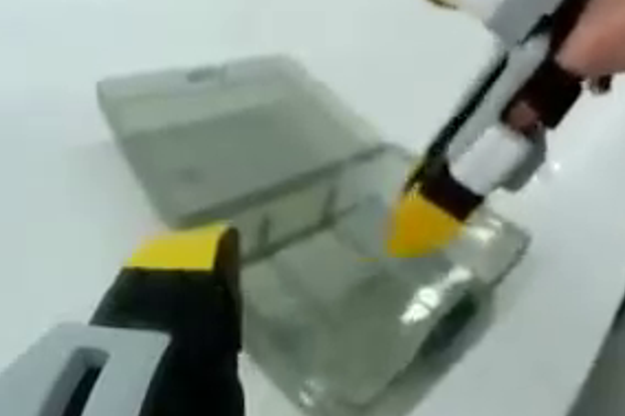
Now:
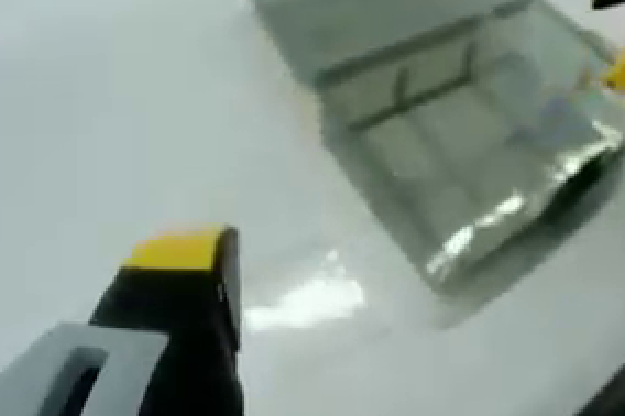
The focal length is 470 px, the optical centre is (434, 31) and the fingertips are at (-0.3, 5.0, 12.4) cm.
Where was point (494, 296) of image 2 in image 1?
out of view
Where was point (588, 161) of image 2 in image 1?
[461, 297]
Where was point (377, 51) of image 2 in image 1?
[241, 197]
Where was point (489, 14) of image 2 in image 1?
[347, 160]
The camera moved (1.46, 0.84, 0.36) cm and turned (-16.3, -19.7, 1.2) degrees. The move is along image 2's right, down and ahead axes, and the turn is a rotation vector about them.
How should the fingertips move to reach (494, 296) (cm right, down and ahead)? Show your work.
Match in image 1: out of view, so can't triangulate
Estimated depth ≈ 19.4 cm
Right of the camera ≈ 2.8 cm
Down from the camera ≈ 12.4 cm
From the fingertips = (right, down, depth) - fingertips = (2.8, 12.4, 19.4) - (-0.3, 5.0, 12.4) = (3.1, 7.4, 7.0) cm
If I closed now, would that point be between the fingertips? no
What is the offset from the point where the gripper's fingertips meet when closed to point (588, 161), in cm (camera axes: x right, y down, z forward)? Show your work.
Match in image 1: (461, 297)
Lens distortion: too large to triangulate
Estimated depth ≈ 20.6 cm
Right of the camera ≈ 7.3 cm
Down from the camera ≈ 6.1 cm
From the fingertips = (right, down, depth) - fingertips = (7.3, 6.1, 20.6) - (-0.3, 5.0, 12.4) = (7.6, 1.1, 8.2) cm
If I closed now, would that point be between the fingertips? no
